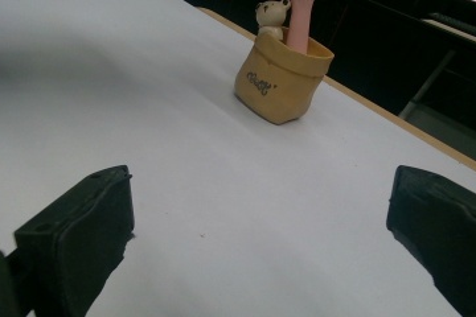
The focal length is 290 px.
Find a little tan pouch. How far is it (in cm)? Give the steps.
Pixel: (280, 75)
Edge pixels: (247, 58), (313, 91)
Span in pixels = sqrt((313 - 247)^2 + (91 - 58)^2) = 74 px
Physical span: about 7.5 cm
Depth = focal length * physical span / span in pixels = 290 * 7.5 / 74 = 29.4 cm
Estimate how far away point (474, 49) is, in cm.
86.7
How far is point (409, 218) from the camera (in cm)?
8.2
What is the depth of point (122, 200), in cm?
7.8
